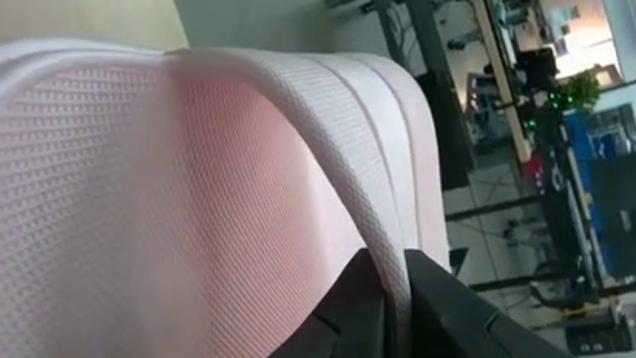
Seen from the camera, pixel 613,276 lies at a depth of 257.7 cm.
Comparing how far pixel 122,127 and pixel 440,317 are from the camera, the nearer is pixel 440,317.
The camera is separated from pixel 43,235 by 9.7 cm.
From the lens, pixel 113,25 is about 27.9 cm away.
Looking at pixel 94,323 and pixel 346,156, the one further back is pixel 94,323.
Taking depth into account, pixel 113,25 and pixel 43,235 are 21.2 cm apart.
